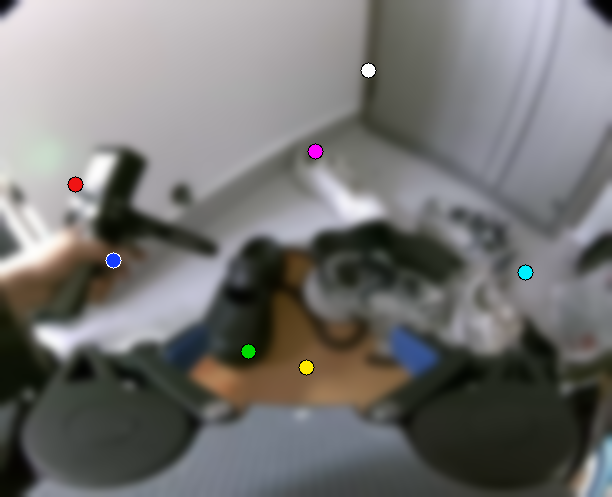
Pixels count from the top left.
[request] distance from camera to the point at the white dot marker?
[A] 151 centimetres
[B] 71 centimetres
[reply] B
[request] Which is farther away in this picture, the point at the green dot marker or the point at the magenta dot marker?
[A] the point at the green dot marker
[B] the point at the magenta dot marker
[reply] B
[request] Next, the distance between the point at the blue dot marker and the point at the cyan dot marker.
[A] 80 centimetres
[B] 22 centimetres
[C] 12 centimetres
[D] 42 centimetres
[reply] A
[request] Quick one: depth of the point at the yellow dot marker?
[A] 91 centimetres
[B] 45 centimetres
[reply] B
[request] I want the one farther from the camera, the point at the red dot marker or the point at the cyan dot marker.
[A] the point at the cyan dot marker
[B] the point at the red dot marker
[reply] A
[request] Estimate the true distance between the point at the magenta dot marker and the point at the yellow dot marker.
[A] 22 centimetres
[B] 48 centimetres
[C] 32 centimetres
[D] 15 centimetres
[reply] B
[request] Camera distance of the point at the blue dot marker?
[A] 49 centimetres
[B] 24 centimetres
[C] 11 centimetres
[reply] B
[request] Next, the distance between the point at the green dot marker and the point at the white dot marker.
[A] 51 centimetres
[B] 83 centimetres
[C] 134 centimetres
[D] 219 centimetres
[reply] B
